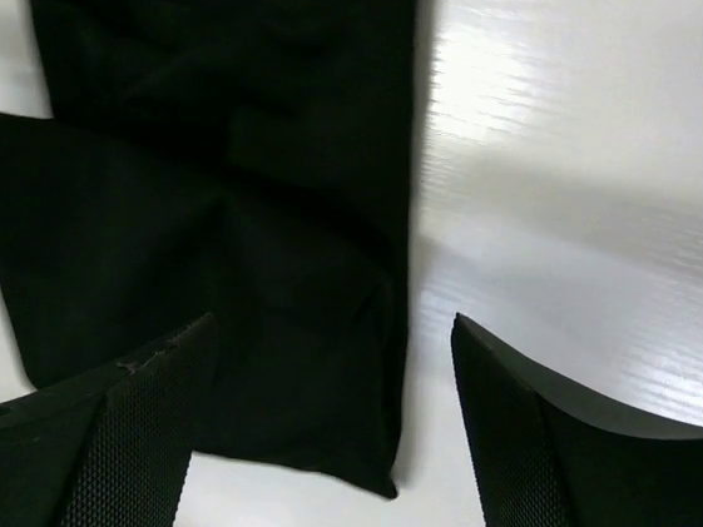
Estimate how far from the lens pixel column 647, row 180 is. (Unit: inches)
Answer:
About 6.1in from the camera.
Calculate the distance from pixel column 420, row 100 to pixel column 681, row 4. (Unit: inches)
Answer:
3.2in or so.
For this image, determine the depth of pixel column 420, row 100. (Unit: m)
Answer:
The camera is 0.177m from pixel column 420, row 100.
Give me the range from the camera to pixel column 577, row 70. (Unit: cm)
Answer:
The camera is 15.4cm from pixel column 577, row 70.
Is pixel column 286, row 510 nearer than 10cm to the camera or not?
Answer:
No
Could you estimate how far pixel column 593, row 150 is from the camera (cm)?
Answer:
I'd say 15.9cm.
